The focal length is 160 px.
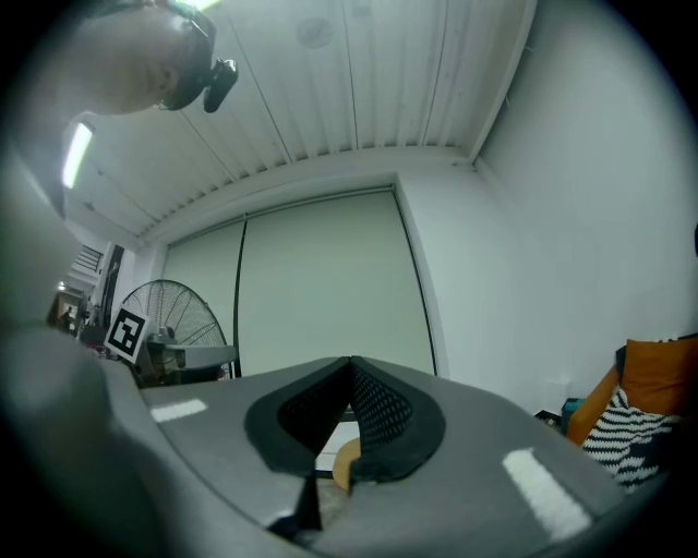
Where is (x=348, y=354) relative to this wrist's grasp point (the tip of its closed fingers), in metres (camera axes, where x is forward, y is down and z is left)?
(1.127, 0.571, 0.006)

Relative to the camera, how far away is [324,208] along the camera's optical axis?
5.603 feet

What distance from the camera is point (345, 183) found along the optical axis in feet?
5.310

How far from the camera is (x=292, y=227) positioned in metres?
1.689

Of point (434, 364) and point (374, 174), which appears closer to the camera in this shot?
point (434, 364)

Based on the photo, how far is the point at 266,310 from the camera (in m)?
1.442

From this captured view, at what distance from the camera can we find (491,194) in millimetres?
1291

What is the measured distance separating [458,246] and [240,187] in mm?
2418

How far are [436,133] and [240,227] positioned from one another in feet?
8.302

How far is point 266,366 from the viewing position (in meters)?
1.283

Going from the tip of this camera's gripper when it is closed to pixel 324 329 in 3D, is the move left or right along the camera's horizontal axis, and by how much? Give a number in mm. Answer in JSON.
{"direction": "left", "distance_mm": 205}

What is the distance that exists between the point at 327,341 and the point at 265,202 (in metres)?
1.694

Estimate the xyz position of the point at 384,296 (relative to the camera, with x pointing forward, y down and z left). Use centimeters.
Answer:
(133.5, 17.2, -28.3)

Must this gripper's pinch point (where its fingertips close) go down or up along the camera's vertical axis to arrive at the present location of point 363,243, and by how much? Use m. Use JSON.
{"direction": "up", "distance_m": 0.356}

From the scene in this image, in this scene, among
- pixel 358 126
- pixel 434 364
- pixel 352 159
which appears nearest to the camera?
pixel 434 364

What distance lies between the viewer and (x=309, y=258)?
1540 millimetres

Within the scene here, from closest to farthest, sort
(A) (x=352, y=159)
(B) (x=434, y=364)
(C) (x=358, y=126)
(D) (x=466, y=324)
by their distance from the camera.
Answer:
(D) (x=466, y=324)
(B) (x=434, y=364)
(C) (x=358, y=126)
(A) (x=352, y=159)

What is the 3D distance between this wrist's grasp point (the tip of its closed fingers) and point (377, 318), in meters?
1.238

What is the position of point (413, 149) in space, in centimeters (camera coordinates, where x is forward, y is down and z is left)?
(146.0, -136.6, -68.8)

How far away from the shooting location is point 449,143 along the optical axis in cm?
138.7

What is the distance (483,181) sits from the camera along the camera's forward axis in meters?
1.351

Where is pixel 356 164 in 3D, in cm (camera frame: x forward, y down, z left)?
(152.3, -116.8, -6.2)

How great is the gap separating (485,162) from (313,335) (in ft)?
8.003

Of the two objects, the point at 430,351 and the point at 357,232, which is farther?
the point at 357,232

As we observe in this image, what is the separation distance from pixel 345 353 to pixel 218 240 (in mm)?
2124

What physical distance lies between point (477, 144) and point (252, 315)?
2.839 meters
